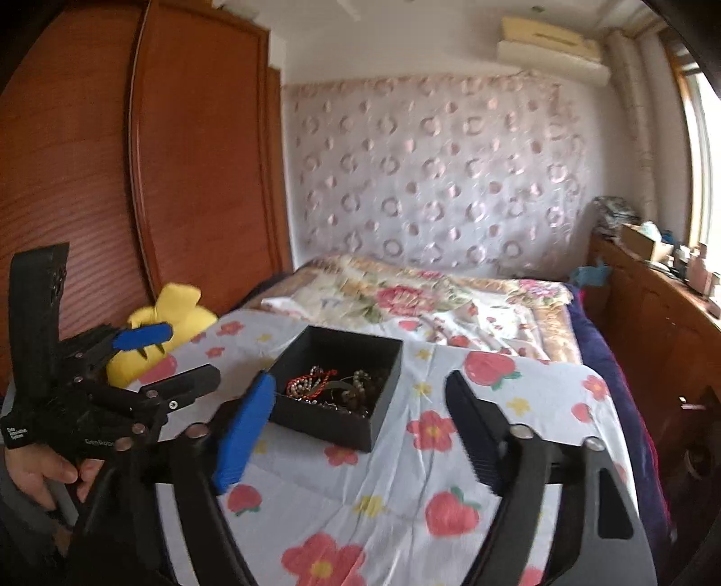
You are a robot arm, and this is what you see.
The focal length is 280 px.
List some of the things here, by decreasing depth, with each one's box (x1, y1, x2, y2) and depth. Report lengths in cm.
1. patterned curtain: [284, 73, 593, 277], 169.0 cm
2. floral blanket: [246, 256, 581, 364], 94.9 cm
3. wooden cabinet: [130, 0, 282, 313], 84.7 cm
4. black box: [269, 326, 403, 452], 34.9 cm
5. beaded bracelet: [286, 366, 338, 399], 33.1 cm

